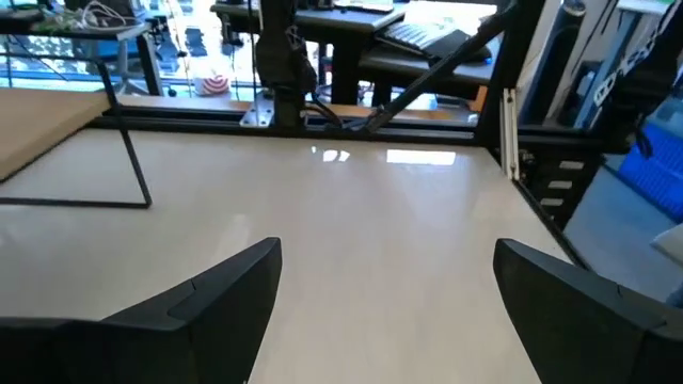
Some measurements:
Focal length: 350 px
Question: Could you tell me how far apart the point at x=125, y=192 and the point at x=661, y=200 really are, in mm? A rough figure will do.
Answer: 2672 millimetres

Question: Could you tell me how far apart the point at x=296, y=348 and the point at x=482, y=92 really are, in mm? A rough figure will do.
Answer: 752 millimetres

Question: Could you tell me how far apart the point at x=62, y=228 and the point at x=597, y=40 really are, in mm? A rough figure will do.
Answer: 3584 millimetres

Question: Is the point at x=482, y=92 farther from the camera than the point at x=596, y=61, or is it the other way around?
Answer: the point at x=596, y=61

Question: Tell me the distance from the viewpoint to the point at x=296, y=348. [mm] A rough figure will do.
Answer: 290 millimetres

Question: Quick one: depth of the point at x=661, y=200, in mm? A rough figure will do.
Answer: 2022 millimetres

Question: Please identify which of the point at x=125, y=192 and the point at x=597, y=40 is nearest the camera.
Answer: the point at x=125, y=192

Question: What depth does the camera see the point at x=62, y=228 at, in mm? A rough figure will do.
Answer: 386 millimetres

